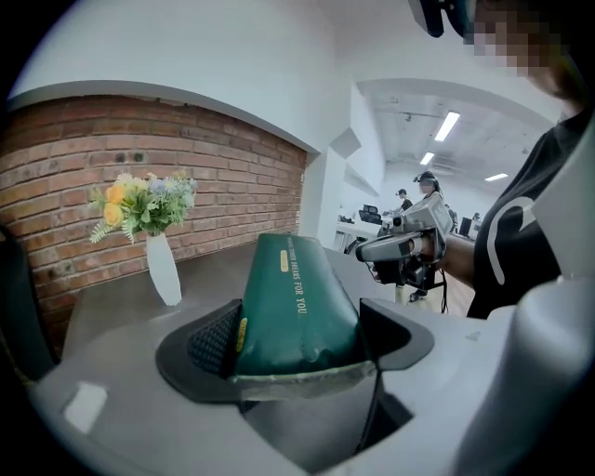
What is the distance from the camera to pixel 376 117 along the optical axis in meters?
2.24

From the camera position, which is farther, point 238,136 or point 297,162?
point 297,162

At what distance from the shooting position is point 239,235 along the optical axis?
78.8cm

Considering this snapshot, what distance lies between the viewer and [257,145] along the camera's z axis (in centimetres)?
72.1

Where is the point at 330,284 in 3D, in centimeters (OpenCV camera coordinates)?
(2.3, 3.6, 9.8)

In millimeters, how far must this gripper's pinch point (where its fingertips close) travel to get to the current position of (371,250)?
138

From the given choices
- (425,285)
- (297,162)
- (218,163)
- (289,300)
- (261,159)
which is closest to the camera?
(289,300)

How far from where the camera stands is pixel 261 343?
0.200 ft

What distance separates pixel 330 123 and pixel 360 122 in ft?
1.05

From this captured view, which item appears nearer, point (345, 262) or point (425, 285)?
point (425, 285)

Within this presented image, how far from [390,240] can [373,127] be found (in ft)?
10.56

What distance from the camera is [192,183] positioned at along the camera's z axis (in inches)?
12.26

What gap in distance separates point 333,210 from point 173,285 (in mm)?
1268

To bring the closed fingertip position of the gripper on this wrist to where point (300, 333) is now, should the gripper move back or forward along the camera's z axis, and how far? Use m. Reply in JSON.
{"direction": "back", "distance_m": 0.042}

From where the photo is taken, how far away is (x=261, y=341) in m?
0.06

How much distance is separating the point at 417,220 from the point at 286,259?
0.25 meters

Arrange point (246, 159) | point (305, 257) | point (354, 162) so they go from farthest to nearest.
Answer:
1. point (354, 162)
2. point (246, 159)
3. point (305, 257)

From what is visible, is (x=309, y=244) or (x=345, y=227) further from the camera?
(x=345, y=227)

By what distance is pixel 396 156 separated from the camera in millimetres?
3905

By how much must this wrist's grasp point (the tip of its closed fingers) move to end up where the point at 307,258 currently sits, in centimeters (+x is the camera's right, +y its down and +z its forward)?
(-0.1, -3.4, 0.9)

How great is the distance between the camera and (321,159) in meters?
1.02

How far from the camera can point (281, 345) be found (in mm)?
61

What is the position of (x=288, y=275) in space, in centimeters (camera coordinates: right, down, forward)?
(-0.8, 3.1, 10.5)

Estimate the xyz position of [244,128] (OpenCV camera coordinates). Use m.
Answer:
(-0.291, -0.579, 0.621)

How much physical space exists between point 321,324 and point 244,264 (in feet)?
1.97

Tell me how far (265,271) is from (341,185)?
1395 millimetres

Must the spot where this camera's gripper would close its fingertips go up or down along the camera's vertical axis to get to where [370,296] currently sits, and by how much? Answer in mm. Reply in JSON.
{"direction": "down", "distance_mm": 175}
